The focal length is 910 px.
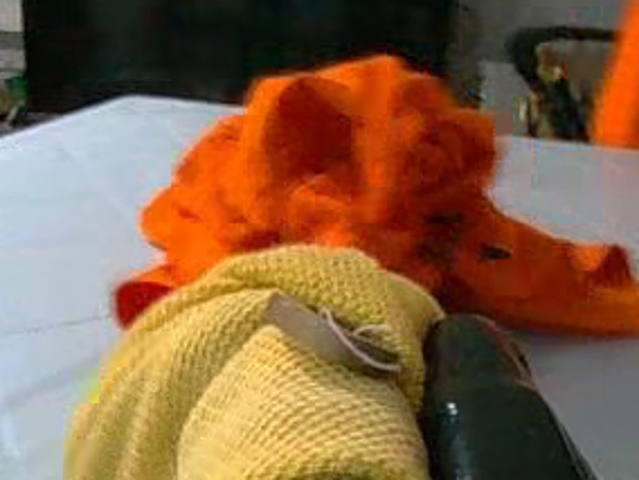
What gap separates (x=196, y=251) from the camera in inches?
16.33

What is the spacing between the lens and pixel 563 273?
0.453m

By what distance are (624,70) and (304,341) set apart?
1041mm

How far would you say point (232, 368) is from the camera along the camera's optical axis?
0.076 meters

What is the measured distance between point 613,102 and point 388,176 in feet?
2.532

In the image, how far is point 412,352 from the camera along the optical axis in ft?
0.265

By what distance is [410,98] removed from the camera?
374 mm

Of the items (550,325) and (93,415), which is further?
(550,325)

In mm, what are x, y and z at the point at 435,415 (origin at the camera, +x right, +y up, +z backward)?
(9, -14, -74)

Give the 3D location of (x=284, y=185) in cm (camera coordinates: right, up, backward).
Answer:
(-1.4, 2.2, -37.9)

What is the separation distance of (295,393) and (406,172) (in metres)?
0.298

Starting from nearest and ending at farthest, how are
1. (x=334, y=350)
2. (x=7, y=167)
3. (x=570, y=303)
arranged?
(x=334, y=350) → (x=570, y=303) → (x=7, y=167)

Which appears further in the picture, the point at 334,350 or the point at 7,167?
the point at 7,167

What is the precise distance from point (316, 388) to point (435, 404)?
0.040 feet

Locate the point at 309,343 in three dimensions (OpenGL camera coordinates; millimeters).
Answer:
(-1, -9, -75)

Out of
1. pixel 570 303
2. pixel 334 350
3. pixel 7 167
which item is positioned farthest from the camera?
pixel 7 167

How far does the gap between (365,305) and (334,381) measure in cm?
1.4

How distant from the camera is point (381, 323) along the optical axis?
0.266 feet

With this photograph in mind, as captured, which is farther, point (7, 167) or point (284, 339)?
point (7, 167)

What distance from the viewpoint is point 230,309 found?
3.16 inches

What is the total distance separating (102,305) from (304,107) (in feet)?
0.513

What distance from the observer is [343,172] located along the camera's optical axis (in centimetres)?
37.8

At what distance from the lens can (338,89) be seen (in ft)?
1.242
